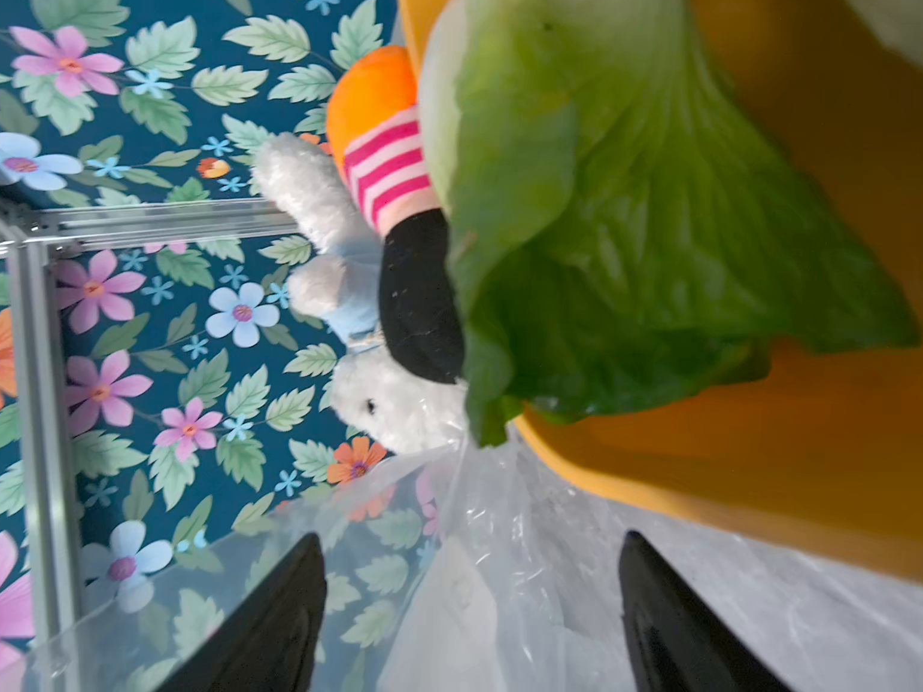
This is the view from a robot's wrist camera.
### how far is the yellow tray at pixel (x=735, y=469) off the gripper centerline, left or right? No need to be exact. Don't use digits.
right: seven centimetres

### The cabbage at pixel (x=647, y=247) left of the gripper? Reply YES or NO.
NO

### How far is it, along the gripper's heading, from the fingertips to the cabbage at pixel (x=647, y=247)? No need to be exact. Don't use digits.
two centimetres

